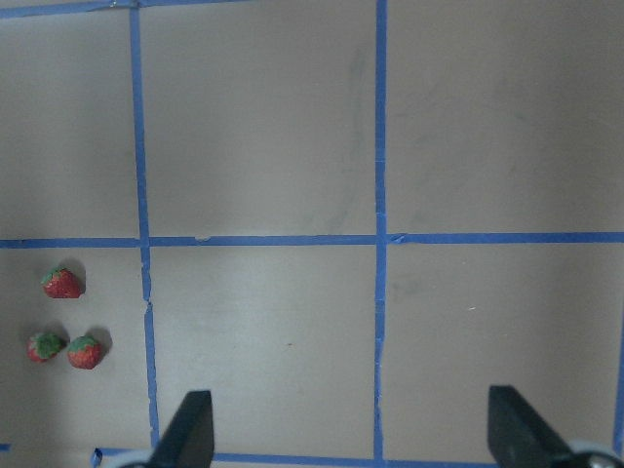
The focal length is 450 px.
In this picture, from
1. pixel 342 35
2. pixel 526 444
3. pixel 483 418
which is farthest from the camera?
pixel 483 418

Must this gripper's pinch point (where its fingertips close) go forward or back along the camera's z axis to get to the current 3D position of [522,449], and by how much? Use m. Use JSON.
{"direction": "back", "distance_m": 0.040}

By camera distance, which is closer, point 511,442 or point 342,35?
point 511,442

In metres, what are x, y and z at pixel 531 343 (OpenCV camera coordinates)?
(0.215, 0.106, 0.444)

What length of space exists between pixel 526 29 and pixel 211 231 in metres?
0.354

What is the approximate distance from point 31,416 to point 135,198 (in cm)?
27.8

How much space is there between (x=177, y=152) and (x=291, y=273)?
167 millimetres

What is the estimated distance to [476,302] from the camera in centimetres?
44.5

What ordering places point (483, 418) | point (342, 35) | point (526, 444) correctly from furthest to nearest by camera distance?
point (483, 418) > point (342, 35) > point (526, 444)

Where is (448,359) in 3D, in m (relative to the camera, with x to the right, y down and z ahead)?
(0.135, 0.124, 0.454)

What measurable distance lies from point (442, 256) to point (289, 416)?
230mm

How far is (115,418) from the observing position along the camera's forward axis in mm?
495

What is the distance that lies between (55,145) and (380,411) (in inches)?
17.11

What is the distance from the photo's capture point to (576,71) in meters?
0.412

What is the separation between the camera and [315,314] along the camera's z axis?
462 millimetres

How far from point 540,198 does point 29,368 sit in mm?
564

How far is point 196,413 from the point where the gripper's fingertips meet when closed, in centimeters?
5.6

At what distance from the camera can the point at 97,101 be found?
0.458m

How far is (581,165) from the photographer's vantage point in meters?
0.421

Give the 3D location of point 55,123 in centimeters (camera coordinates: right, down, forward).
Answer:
(-26.6, -11.6, 46.4)

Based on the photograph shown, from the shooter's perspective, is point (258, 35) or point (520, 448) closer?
point (520, 448)

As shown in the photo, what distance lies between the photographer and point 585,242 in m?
0.429

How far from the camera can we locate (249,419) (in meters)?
0.481

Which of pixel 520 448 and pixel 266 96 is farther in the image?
pixel 266 96

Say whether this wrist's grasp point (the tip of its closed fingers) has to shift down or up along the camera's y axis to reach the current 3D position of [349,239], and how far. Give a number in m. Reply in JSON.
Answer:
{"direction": "up", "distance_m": 0.054}

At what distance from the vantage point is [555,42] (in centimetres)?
41.1

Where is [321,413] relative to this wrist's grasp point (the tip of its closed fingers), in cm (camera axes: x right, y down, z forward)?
(-0.4, 12.9, 31.2)
